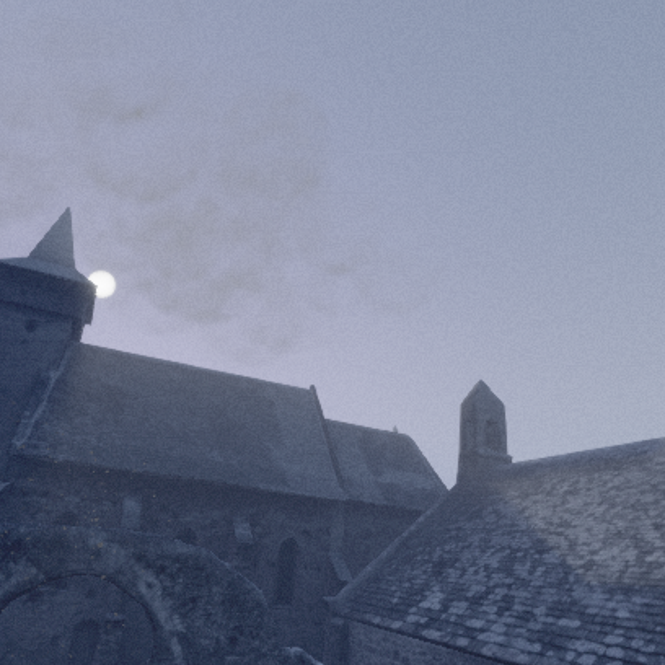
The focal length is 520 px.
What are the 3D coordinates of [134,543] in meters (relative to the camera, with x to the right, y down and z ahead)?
(-5.83, 6.25, 14.37)

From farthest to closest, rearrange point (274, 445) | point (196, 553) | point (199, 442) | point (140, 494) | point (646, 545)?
point (274, 445) → point (199, 442) → point (140, 494) → point (196, 553) → point (646, 545)

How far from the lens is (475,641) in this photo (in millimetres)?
12768

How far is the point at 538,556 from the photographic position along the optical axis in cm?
1466

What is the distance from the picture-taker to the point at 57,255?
955 inches

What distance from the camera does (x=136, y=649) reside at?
16.9 meters

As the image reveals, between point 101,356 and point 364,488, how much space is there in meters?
13.8

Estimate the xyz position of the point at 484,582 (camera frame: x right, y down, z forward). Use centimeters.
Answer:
(437, 735, 1497)

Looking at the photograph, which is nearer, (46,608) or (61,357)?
(46,608)

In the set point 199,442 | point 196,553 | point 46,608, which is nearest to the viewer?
point 196,553

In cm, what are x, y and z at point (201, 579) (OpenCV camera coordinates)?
(-393, 742, 1467)

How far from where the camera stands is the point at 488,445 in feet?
79.6

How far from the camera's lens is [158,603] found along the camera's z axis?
1403 cm

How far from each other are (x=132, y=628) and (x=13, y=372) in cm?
1136

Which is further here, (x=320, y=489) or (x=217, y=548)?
(x=320, y=489)

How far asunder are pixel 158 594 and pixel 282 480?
27.0ft

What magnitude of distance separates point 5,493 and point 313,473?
12159mm

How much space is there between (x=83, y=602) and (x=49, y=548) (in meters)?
4.74

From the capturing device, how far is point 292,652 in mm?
14988

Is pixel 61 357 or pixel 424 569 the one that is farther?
pixel 61 357

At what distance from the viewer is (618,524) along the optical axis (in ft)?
45.8

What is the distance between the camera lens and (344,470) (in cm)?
2456

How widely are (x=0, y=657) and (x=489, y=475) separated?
19.2 m
